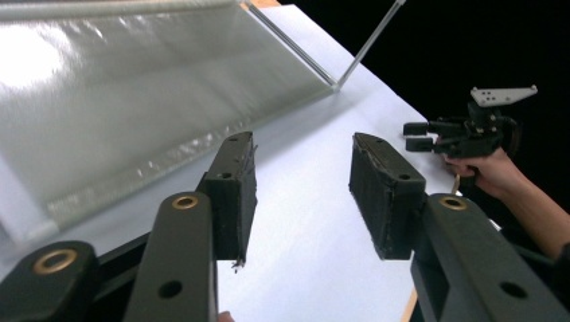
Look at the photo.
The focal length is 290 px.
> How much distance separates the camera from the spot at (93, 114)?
~0.290 metres.
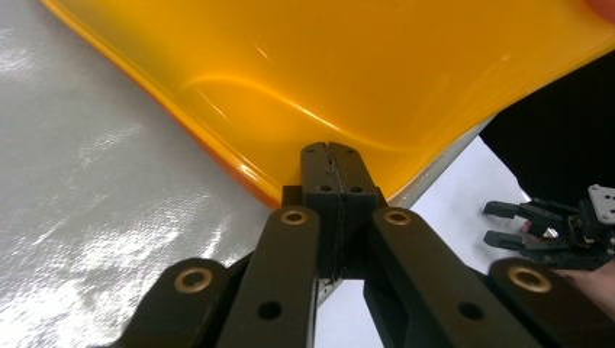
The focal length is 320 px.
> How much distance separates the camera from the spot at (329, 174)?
~0.098 metres.
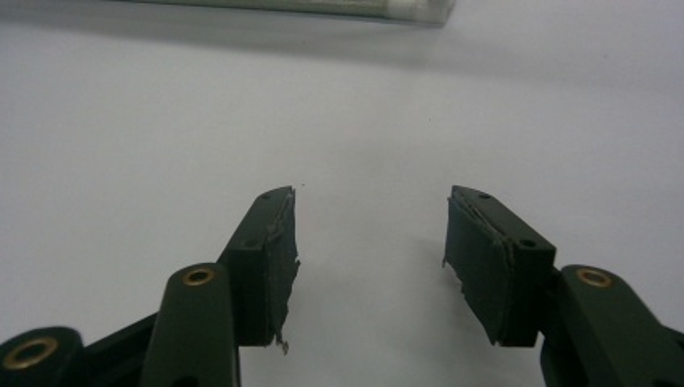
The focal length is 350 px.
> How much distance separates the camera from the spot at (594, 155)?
~0.134 metres.
